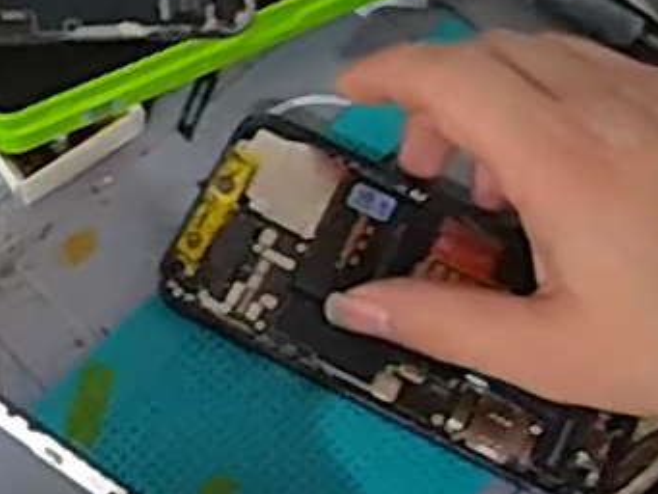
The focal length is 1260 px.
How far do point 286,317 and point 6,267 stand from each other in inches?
3.51

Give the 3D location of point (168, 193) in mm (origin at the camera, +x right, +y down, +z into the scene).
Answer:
(-51, -17, 399)

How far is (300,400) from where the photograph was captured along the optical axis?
377 mm

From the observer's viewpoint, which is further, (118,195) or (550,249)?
(118,195)

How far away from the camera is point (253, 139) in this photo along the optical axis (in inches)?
15.68

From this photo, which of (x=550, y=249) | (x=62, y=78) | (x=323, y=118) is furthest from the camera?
(x=323, y=118)

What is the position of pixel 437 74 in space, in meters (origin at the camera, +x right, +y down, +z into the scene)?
(0.029, -0.047, 0.349)

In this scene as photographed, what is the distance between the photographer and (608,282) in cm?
32.4

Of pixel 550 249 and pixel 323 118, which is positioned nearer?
pixel 550 249

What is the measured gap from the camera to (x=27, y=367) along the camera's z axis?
374 mm

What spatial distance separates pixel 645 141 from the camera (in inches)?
12.88

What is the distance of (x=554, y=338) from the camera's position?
13.12 inches

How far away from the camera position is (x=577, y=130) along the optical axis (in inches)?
12.91

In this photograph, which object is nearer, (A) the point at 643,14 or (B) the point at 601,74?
(B) the point at 601,74

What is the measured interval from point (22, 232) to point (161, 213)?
4.4cm

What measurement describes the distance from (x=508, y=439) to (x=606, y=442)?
29 millimetres

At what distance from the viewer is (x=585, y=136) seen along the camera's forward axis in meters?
0.327

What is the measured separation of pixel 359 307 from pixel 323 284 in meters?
0.027

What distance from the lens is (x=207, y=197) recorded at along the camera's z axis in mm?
391

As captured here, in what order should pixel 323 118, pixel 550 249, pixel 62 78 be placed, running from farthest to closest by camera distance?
1. pixel 323 118
2. pixel 62 78
3. pixel 550 249

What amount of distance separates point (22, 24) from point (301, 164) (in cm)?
9.6

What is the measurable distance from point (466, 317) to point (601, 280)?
3.8 cm

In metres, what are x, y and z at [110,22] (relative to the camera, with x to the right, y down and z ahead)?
(-0.065, -0.067, 0.372)
